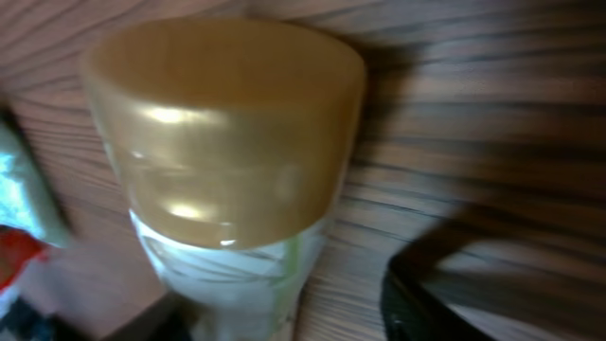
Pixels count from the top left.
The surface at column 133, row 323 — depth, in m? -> 0.061 m.
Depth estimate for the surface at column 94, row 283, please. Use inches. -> 11.5 in.
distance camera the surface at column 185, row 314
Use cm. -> 6.9 cm.
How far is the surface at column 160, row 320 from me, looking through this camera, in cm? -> 6.1 cm.
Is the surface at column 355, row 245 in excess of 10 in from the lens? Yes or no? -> No.
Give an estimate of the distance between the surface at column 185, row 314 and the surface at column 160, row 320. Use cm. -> 0.9 cm.
